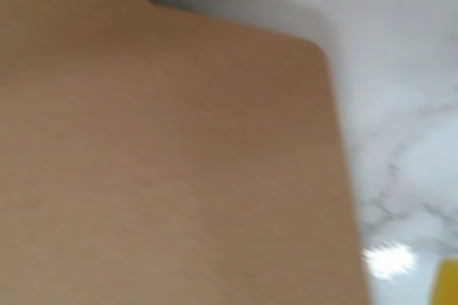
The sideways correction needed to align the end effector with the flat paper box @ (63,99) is 43 mm left.
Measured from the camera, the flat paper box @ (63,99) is 164 mm away.
